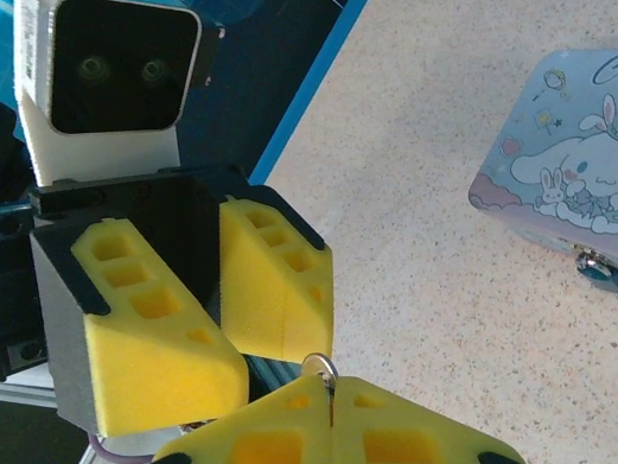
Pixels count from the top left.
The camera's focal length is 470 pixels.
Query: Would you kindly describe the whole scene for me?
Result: Two robot grippers with yellow fingers meet over a pale speckled surface, with a small silver ring at the tips of the nearer one. A black-faced device with two round lenses is mounted by the other gripper. A pastel blue box with cartoon characters sits at the right edge.
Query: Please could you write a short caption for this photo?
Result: Yellow robot grippers at work beside a pastel cartoon box.
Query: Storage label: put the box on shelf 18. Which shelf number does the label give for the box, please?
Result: Shelf 18
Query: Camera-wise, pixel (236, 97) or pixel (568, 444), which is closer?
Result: Pixel (568, 444), I think.
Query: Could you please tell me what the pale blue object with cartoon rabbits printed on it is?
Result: A decorated tin box
